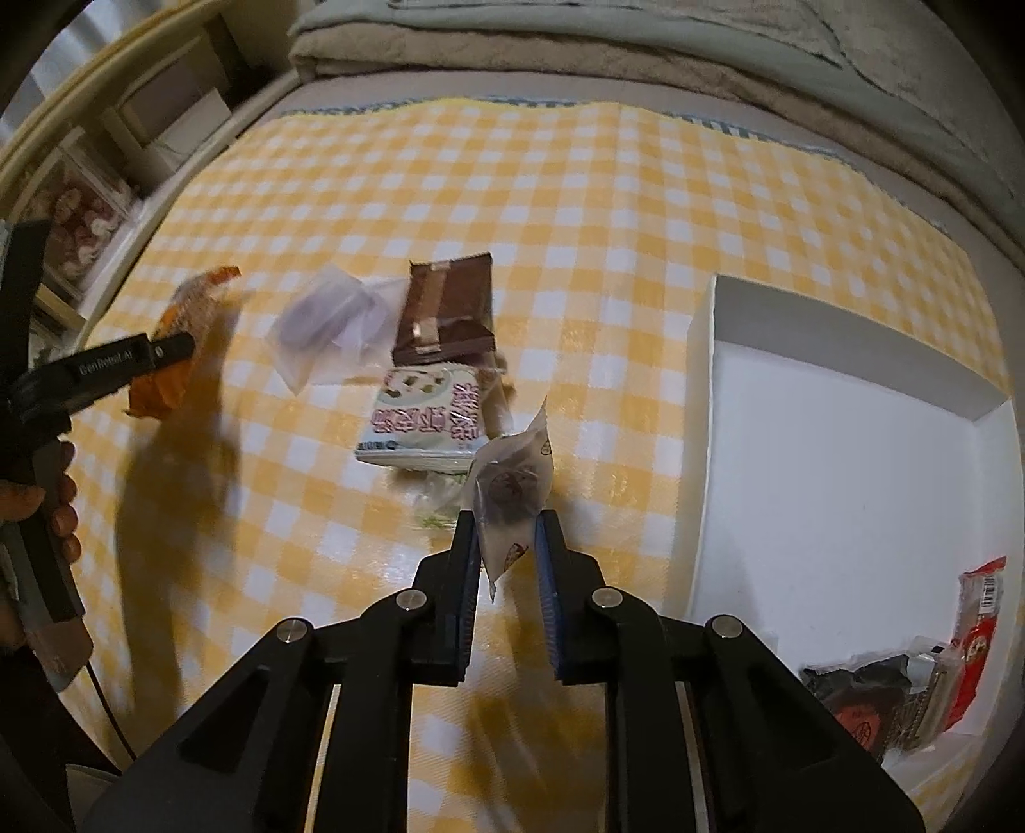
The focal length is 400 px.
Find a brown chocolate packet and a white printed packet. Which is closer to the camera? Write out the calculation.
Brown chocolate packet: pixel (446, 311), depth: about 20.4 cm
White printed packet: pixel (423, 416), depth: about 16.0 cm
Depths: 16.0 < 20.4
Closer to the camera: white printed packet
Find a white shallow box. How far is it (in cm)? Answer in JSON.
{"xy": [833, 359], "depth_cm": 16.1}
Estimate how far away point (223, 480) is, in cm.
19.5
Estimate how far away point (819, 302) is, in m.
0.14
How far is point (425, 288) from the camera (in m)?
0.22
